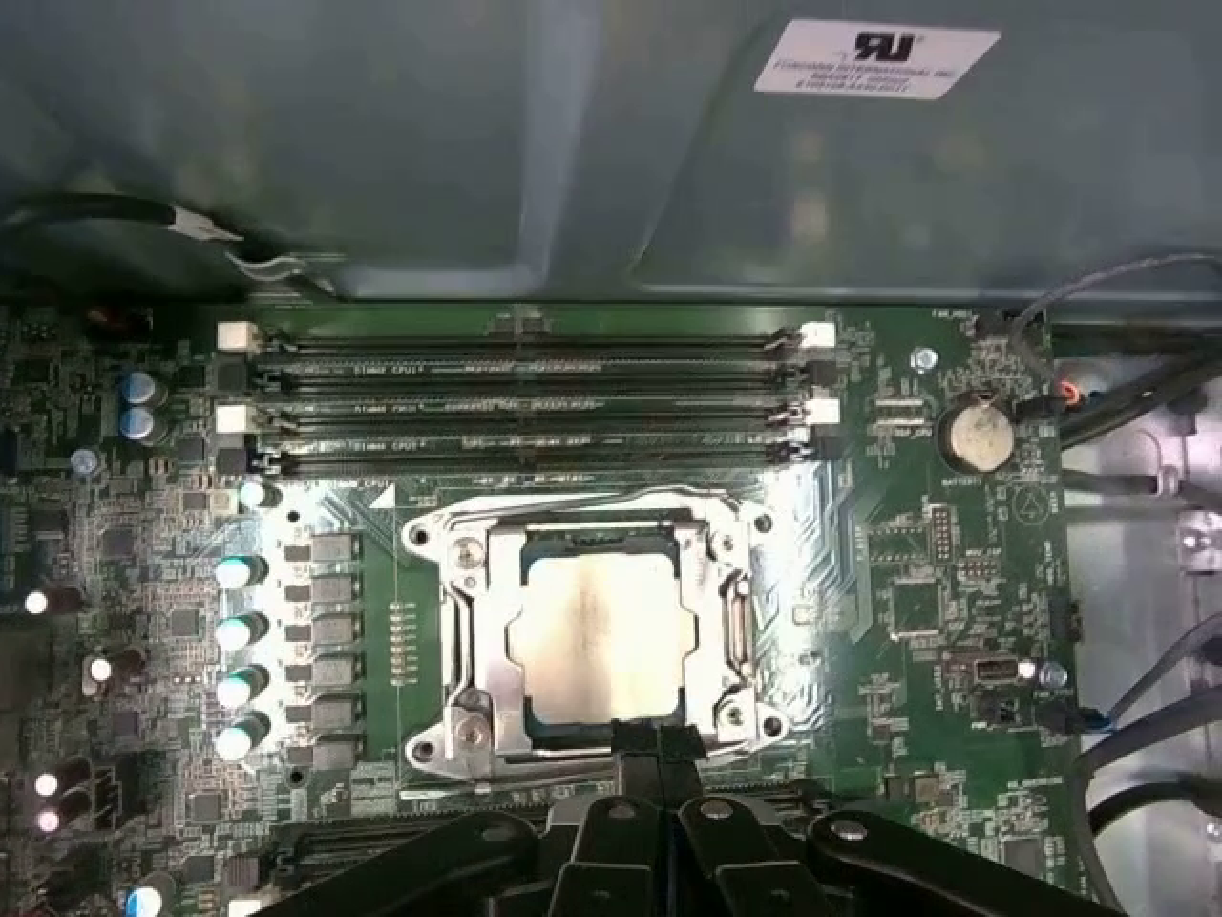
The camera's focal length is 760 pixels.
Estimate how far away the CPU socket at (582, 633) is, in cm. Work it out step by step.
Actual size: about 8.3 cm
Endpoints: (442, 641), (751, 625)
Size in the image = sqrt((751 - 442)^2 + (641 - 625)^2) = 309 px
Depth = focal length * actual size / size in the image = 760 * 8.3 / 309 = 20.4 cm
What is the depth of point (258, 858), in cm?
17.4
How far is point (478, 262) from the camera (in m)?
0.190
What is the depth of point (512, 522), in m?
0.203
